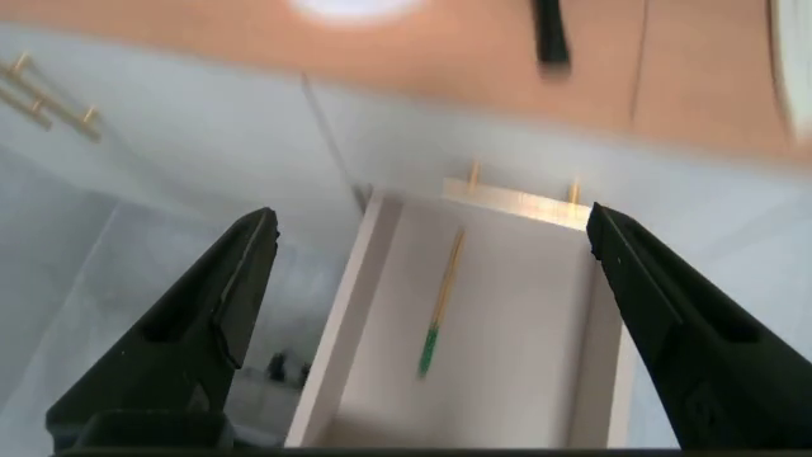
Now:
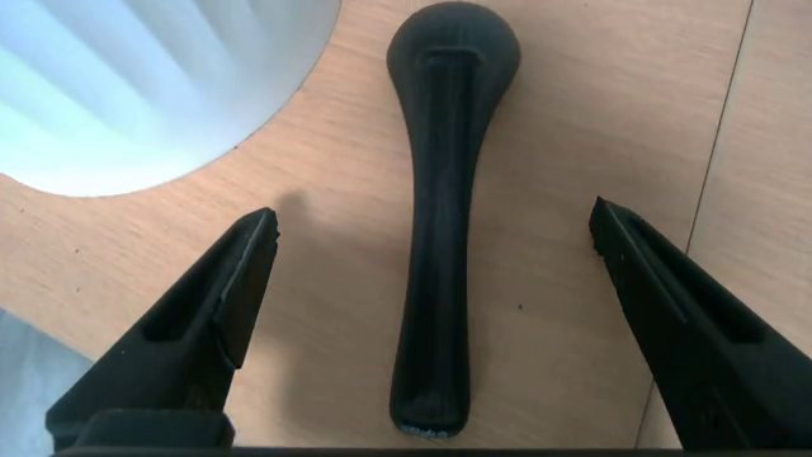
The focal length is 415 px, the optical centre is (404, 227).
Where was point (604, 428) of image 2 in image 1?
[621, 73]
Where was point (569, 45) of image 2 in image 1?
out of view
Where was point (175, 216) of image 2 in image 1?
[407, 28]
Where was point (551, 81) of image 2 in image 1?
out of view
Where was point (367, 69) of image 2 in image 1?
out of view
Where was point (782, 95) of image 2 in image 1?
out of view
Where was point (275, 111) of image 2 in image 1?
out of view
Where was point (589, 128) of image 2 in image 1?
out of view
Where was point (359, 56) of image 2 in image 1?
out of view
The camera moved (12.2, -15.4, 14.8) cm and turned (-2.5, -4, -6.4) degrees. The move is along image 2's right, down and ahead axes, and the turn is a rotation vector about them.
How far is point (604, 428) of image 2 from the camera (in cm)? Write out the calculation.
In image 1: (621, 73)
Lens distortion: small
Without the rotation = (621, 73) rotated by (2.5, 4, 6.4) degrees = (681, 74)
Shift in y = 74 − 428 = -354 px
Pixels from centre = 74 − 227 = -153 px
Depth = (focal length × move down − pixels from centre × move ahead) / shift = (415 × (-15.4) − (-153) × 14.8) / (-354) = (-6391 − (-2264.4)) / (-354) = -4126.6 / (-354) = 11.7 cm
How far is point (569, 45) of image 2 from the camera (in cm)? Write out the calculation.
In image 1: out of view, so can't triangulate
Depth ≈ 15.6 cm
